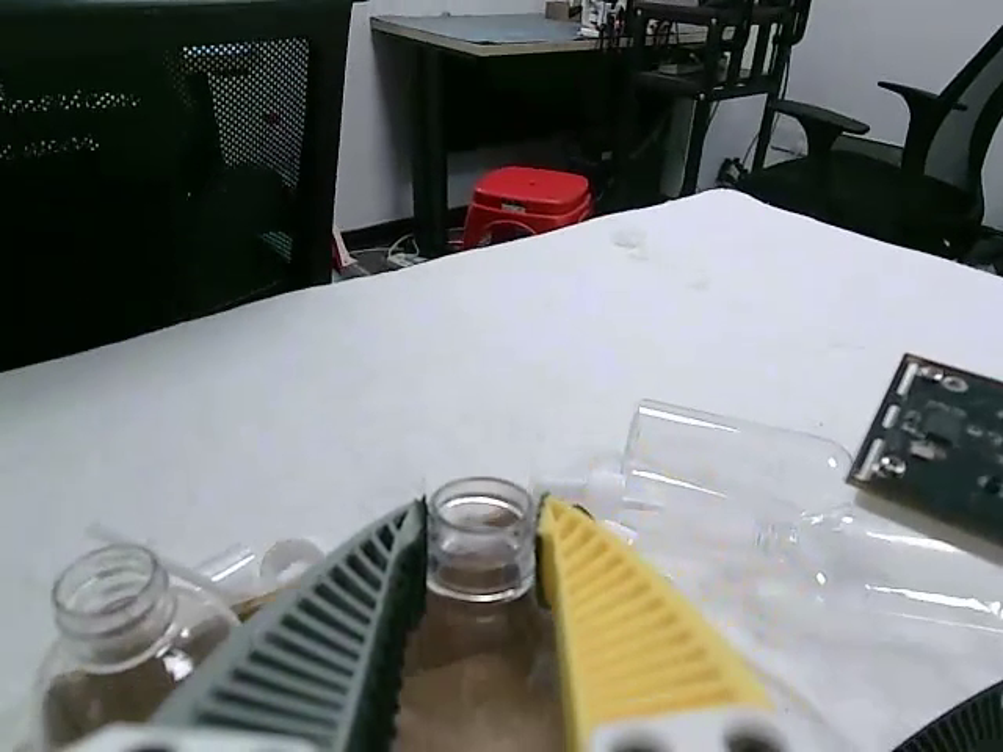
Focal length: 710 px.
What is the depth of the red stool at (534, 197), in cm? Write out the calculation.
True size: about 28.2 cm
Edge pixels: (468, 212), (588, 186)
Apparent size = sqrt((588 - 468)^2 + (212 - 186)^2) = 123 px
Distance from the camera = focal length * true size / apparent size = 710 * 28.2 / 123 = 162.8 cm
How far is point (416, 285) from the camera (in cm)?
49.4
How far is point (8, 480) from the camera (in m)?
0.321
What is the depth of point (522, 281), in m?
0.508
